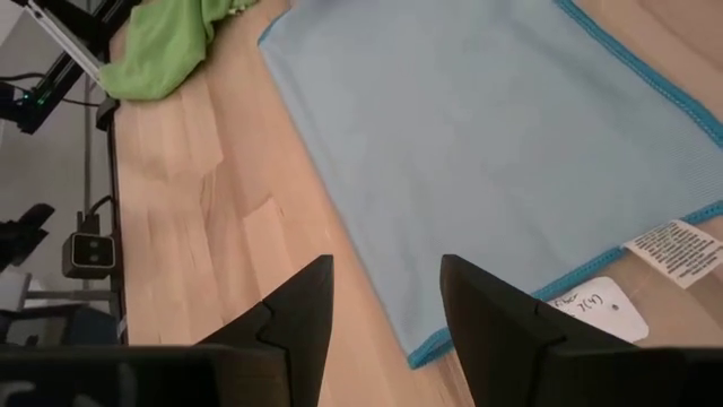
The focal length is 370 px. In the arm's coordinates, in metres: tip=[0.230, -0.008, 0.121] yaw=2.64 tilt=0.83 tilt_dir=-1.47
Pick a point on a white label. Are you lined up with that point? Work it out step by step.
White label: at (676, 248)
Spot straight below the gripper: (493, 292)
Gap right in the picture ≈ 0.090 m
Gap up in the picture ≈ 0.019 m
Picture right, in the arm's axes = (cos(yaw), sin(yaw)) = (cos(2.64), sin(2.64)) = (-0.877, 0.481)
Picture up, in the arm's axes = (-sin(yaw), cos(yaw)) = (-0.481, -0.877)
Move = gap right × picture right + gap up × picture up = 0.090 × (-0.877, 0.481) + 0.019 × (-0.481, -0.877) = (-0.088, 0.027) m
New position = tip + move = (0.230, -0.008) + (-0.088, 0.027) = (0.142, 0.019) m
Length of the move = √((-0.088)² + 0.027²) = 0.092 m
Lined up (within 0.02 m)? 0.092 ≥ 0.02, so no
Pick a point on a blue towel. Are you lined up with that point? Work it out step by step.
Blue towel: at (508, 146)
Spot straight below the gripper: (493, 292)
Gap right in the picture ≈ 0.020 m
Gap up in the picture ≈ 0.091 m
Picture right, in the arm's axes = (cos(yaw), sin(yaw)) = (cos(2.64), sin(2.64)) = (-0.877, 0.481)
Picture up, in the arm's axes = (-sin(yaw), cos(yaw)) = (-0.481, -0.877)
Move = gap right × picture right + gap up × picture up = 0.020 × (-0.877, 0.481) + 0.091 × (-0.481, -0.877) = (-0.061, -0.070) m
New position = tip + move = (0.230, -0.008) + (-0.061, -0.070) = (0.169, -0.078) m
Length of the move = √((-0.061)² + (-0.070)²) = 0.093 m
Lined up (within 0.02 m)? 0.093 ≥ 0.02, so no
